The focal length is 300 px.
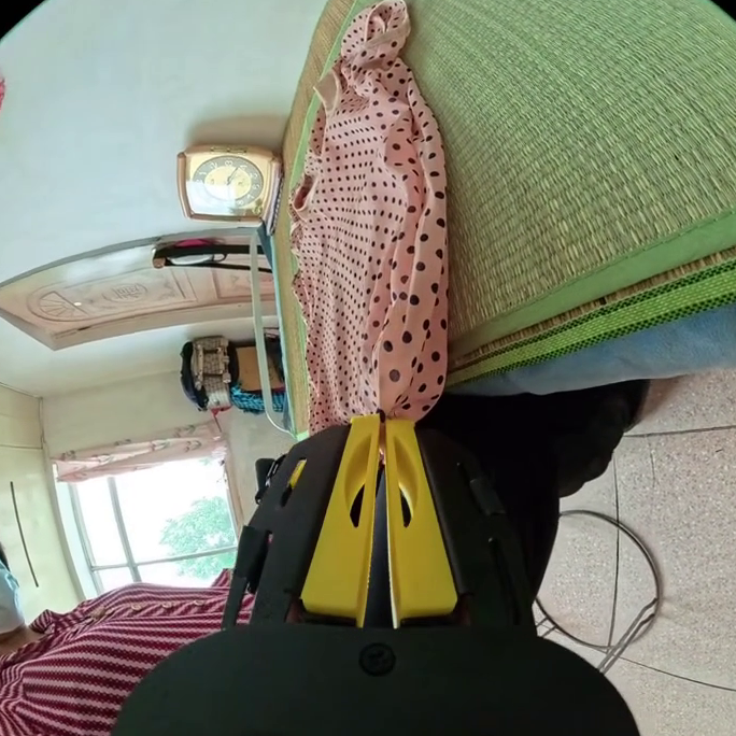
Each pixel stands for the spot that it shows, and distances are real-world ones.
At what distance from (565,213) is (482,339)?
0.094m

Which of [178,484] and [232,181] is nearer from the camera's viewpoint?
[232,181]

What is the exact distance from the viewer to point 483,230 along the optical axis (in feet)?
0.618

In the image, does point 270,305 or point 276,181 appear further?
point 270,305

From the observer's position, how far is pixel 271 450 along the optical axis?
9.849 feet

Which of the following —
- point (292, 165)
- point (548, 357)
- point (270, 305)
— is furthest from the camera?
point (270, 305)

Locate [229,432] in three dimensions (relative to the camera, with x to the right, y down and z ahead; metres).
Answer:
(-1.446, 0.617, 2.901)

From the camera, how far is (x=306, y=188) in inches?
25.44

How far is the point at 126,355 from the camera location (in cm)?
222.1

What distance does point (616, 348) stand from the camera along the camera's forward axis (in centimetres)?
12.1

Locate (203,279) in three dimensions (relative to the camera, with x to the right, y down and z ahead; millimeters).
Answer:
(-1020, -591, 1739)

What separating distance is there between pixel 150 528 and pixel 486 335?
3843 millimetres

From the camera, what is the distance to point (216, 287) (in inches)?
74.74

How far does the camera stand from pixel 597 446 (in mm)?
298

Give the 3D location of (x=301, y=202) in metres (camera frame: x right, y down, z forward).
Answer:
(-0.155, -0.396, 0.668)

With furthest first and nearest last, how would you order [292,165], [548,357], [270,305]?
[270,305]
[292,165]
[548,357]

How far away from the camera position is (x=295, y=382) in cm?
100.7

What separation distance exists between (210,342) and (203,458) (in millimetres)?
1303

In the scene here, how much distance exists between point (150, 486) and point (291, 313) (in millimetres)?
3023

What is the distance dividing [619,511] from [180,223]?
74.67 inches

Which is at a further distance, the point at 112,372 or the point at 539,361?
the point at 112,372

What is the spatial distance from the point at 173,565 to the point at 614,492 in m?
3.935

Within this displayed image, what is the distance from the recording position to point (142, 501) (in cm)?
256.1
